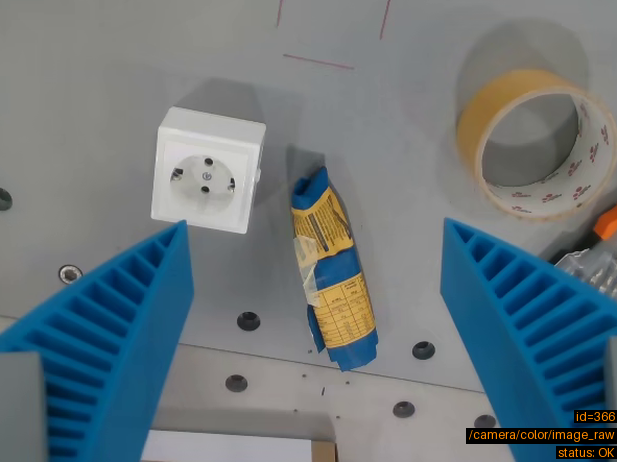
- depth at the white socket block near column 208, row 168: 399 millimeters
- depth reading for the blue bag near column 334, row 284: 443 millimeters
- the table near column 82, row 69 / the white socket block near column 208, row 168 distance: 101 millimeters
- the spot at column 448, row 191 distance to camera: 442 millimeters
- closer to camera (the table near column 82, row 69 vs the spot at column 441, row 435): the table near column 82, row 69
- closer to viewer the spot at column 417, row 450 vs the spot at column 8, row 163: the spot at column 8, row 163
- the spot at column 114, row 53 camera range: 399 millimeters
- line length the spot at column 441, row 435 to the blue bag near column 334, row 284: 192 millimeters
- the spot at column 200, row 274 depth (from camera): 470 millimeters
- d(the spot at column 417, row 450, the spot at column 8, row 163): 394 millimeters
